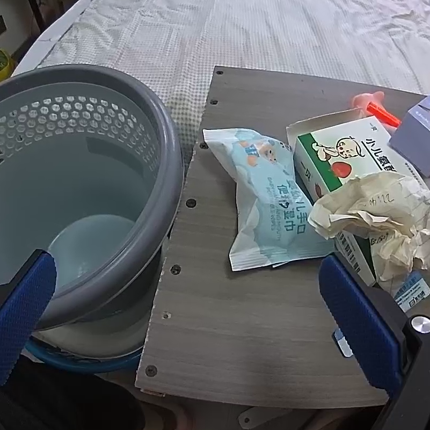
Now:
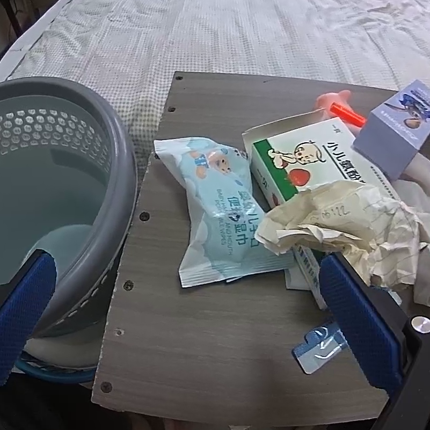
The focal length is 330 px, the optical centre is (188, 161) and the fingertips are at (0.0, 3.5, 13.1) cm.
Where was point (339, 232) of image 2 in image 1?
[385, 217]
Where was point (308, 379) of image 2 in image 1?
[346, 362]
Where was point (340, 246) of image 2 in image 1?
[384, 231]
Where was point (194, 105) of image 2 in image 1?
[235, 99]
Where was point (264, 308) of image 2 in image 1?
[305, 293]
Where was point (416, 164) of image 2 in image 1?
out of view
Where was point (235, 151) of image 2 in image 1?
[281, 143]
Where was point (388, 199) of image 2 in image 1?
[426, 190]
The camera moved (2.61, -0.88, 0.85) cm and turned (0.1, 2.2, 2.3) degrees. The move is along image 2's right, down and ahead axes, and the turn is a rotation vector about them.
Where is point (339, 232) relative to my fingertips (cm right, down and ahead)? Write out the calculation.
Match in image 1: (385, 217)
Lens distortion: too large to triangulate
Depth by eye ≈ 14.9 cm
Right of the camera ≈ 7.5 cm
Down from the camera ≈ 3.5 cm
Offset = (right, down, depth) - fingertips = (7.5, 3.5, 14.9) - (0.0, 3.5, 13.1) = (7.5, 0.0, 1.8) cm
Between the fingers? no
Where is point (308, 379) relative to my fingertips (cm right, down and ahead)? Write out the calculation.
Match in image 1: (346, 362)
Lens distortion: too large to triangulate
Depth by eye ≈ 15.7 cm
Right of the camera ≈ 7.3 cm
Down from the camera ≈ 13.2 cm
Offset = (right, down, depth) - fingertips = (7.3, 13.2, 15.7) - (0.0, 3.5, 13.1) = (7.3, 9.7, 2.6) cm
Between the fingers? no
